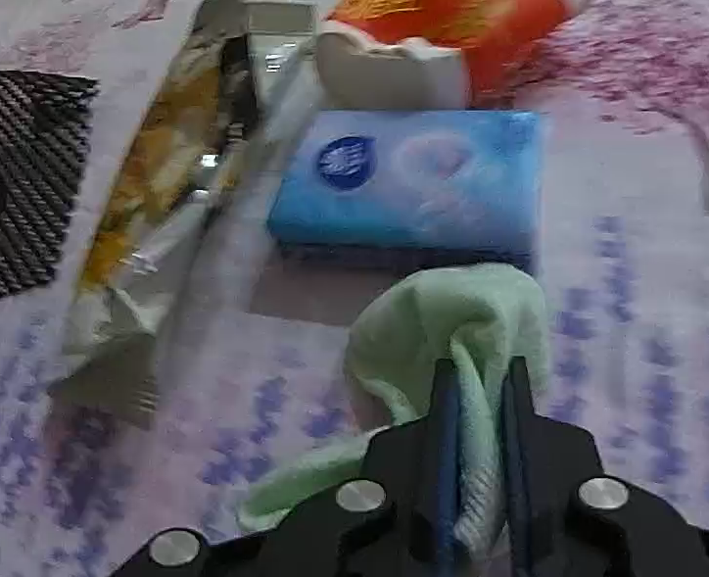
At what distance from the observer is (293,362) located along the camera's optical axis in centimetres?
15.6

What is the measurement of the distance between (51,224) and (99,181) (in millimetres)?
26

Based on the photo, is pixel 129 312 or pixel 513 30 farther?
pixel 513 30

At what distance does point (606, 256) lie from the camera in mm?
154

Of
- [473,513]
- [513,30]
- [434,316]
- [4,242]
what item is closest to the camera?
[473,513]

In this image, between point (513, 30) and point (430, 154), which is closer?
point (430, 154)

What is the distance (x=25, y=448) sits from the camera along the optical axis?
15.7cm

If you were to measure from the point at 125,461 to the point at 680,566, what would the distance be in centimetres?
13.4

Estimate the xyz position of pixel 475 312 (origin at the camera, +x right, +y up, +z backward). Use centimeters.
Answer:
(2.4, -0.5, -11.7)

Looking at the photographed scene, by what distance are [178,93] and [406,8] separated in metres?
0.078

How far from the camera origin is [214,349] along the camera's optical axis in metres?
0.164

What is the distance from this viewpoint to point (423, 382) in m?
0.125

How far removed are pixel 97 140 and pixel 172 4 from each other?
12.7 centimetres

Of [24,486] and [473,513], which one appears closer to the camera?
[473,513]

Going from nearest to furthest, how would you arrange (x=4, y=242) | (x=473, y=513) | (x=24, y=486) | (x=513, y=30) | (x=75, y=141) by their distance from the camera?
(x=473, y=513) → (x=24, y=486) → (x=513, y=30) → (x=4, y=242) → (x=75, y=141)

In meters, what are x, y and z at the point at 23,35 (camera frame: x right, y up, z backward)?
(-0.245, 0.166, -0.356)

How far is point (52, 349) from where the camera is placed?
0.580 ft

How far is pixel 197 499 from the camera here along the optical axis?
0.456 feet

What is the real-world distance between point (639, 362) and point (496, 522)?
0.067 metres

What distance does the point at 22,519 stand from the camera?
14.4 centimetres

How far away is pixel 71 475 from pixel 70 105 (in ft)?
0.560

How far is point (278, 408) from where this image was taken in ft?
0.489

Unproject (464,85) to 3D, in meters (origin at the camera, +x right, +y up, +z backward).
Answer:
(0.032, 0.061, -0.172)
